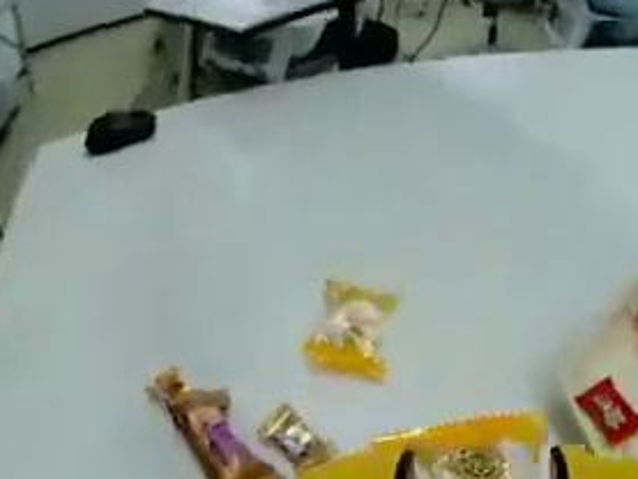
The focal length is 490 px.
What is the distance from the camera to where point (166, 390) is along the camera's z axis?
11.76 inches

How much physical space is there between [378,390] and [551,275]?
166mm

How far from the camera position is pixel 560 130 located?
1.686 ft

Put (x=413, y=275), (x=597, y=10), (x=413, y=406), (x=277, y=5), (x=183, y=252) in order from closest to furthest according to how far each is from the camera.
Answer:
(x=413, y=406) < (x=413, y=275) < (x=183, y=252) < (x=277, y=5) < (x=597, y=10)

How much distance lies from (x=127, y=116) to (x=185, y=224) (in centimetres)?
22.0

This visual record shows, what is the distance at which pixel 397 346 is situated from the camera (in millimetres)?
315

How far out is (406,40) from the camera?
2.943m

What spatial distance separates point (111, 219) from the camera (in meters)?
0.454

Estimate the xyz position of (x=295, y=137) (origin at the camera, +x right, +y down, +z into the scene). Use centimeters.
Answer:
(-2.9, -11.2, 53.6)

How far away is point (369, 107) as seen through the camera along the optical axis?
58.0cm

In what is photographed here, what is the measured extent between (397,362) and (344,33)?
73.5 cm

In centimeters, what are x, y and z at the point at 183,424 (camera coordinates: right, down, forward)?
(-8.8, 10.7, 27.2)

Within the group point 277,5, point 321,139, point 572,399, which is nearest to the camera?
point 572,399

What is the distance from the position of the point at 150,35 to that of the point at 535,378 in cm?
406.9

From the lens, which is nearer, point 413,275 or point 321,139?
point 413,275

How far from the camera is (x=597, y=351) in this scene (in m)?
0.268

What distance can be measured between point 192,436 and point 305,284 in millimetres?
146

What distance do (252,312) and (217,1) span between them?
0.552 meters

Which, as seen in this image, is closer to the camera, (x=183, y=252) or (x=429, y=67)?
(x=183, y=252)

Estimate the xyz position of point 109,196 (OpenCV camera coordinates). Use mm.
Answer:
(-227, -41, 485)

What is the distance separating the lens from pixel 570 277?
34.0 cm

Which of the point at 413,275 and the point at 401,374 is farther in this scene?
the point at 413,275

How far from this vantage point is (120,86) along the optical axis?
284.0 cm
